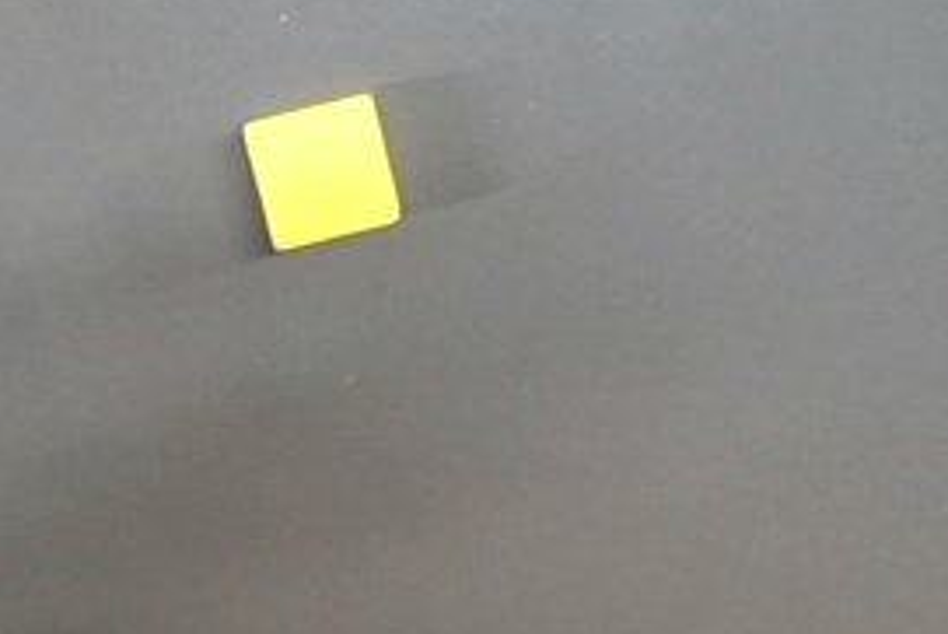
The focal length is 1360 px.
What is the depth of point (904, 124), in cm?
53.8
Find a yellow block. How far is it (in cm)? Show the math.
Pixel: (320, 159)
Endpoints: (260, 188), (385, 156)
Apparent span = √((385 − 260)² + (188 − 156)²) = 129 px
Real span ≈ 4.9 cm
Depth = focal length × real span ÷ apparent span = 1360 × 4.9 ÷ 129 = 51.7 cm
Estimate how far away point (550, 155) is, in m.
0.547
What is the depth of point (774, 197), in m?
0.547
